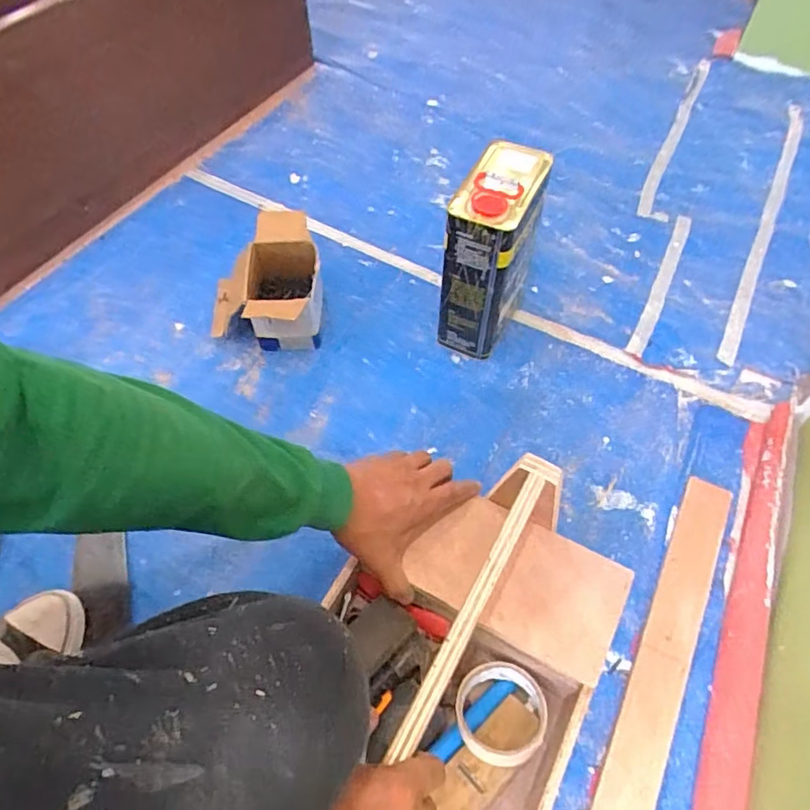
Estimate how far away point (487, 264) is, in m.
0.746
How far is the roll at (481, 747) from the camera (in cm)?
55.8
